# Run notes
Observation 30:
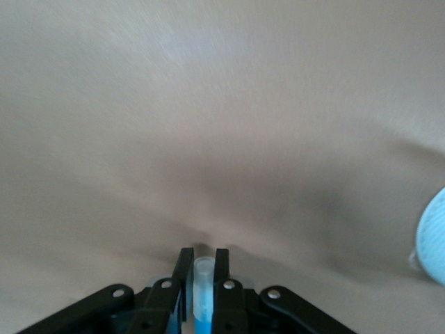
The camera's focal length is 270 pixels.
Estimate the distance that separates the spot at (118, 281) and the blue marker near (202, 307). ~6.1 cm
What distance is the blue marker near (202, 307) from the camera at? ~15.4 cm
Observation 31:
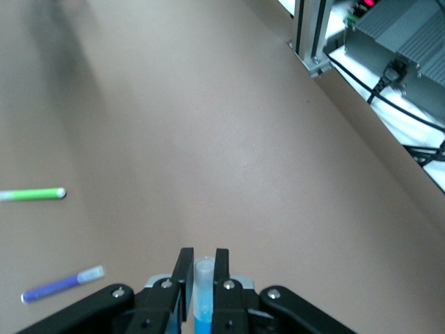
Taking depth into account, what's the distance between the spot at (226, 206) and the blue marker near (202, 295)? ~25.2 cm
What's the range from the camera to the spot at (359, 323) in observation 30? ~17.7 cm
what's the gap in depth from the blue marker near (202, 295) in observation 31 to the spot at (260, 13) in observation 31 ~36.4 cm
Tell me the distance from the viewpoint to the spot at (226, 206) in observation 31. ~40.4 cm
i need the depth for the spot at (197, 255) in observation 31 ~39.0 cm
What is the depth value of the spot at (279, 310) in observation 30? ~10.0 cm
